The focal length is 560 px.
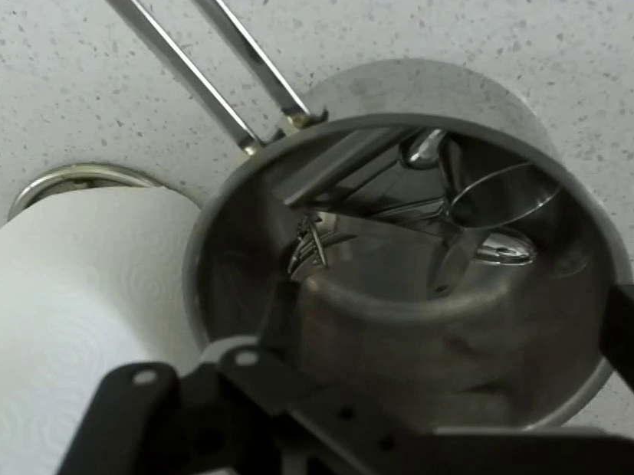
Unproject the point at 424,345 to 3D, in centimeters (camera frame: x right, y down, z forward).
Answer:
(5.5, 5.5, 28.5)

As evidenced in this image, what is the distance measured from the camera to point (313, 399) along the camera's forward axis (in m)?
0.094

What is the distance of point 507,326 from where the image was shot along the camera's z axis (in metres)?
0.265

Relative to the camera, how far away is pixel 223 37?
10.70 inches

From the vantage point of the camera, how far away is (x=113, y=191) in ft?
1.005

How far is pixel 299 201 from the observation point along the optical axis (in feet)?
0.910

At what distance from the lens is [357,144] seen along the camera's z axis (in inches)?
10.07

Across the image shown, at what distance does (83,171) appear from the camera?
320 millimetres

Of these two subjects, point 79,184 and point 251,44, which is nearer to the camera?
point 251,44

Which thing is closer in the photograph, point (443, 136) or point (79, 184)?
point (443, 136)

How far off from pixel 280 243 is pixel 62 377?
0.417 feet

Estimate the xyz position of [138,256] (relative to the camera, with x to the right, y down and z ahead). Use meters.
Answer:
(-0.084, 0.009, 0.271)

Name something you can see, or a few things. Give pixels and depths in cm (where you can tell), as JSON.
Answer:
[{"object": "silver measuring spoon", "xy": [501, 198], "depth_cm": 26.1}, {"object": "small ring joint", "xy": [311, 244]}]

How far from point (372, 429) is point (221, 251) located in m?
0.169

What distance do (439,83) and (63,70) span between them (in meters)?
0.197

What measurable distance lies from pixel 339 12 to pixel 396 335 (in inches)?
6.39

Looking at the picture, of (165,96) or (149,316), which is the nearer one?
(149,316)

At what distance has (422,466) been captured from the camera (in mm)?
76
